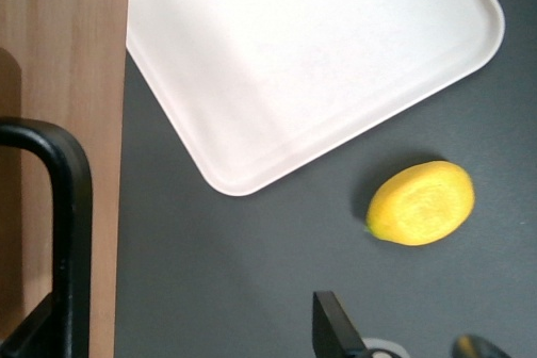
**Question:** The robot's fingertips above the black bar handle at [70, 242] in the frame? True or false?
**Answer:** False.

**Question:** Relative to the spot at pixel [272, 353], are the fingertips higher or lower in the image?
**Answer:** Higher.

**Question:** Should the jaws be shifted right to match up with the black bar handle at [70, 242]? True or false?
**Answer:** False.

